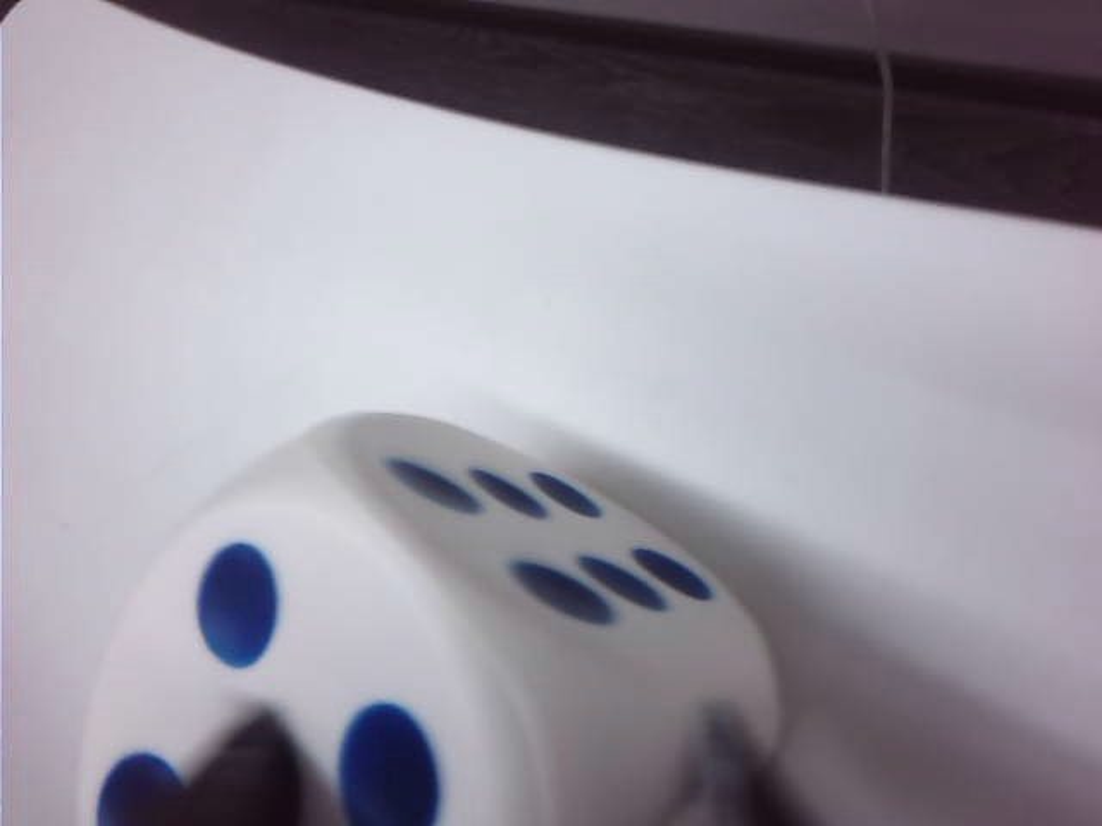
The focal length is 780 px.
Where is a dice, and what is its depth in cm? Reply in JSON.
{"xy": [431, 637], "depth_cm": 8.8}
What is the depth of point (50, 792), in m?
0.264
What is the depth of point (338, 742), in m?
0.091
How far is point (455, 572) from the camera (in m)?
0.093
